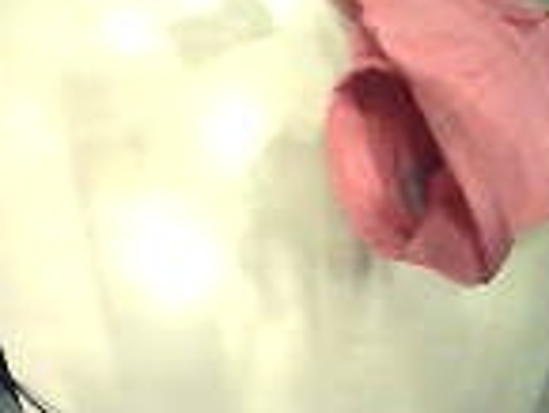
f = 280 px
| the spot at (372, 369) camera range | 0.227 m. |
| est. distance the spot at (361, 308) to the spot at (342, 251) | 0.047 m. |
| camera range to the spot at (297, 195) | 0.217 m. |
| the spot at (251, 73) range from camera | 0.212 m. |
